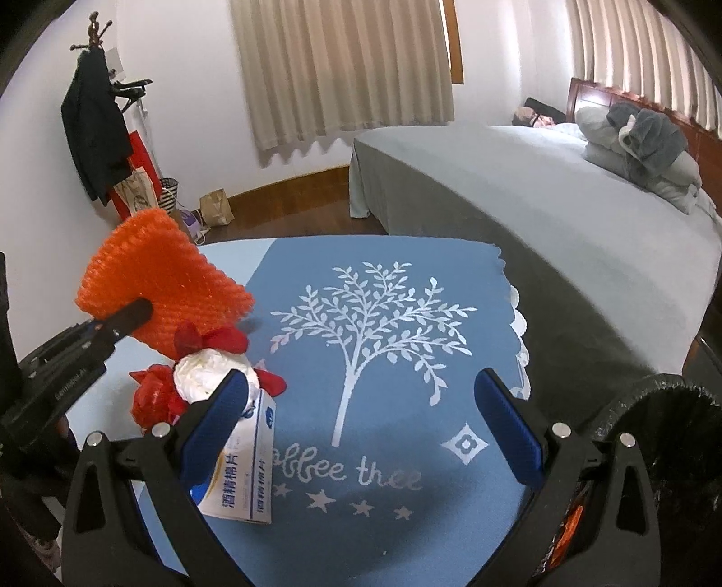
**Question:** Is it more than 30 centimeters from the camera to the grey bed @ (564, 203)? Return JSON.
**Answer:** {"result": true}

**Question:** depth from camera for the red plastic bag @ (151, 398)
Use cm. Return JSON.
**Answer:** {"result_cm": 17.6}

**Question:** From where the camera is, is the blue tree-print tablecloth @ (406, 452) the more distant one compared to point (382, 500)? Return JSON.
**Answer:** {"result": true}

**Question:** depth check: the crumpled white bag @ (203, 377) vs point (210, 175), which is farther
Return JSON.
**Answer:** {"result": "point (210, 175)"}

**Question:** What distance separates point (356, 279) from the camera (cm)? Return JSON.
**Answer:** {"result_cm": 32.2}

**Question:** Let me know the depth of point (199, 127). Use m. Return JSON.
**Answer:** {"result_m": 1.428}

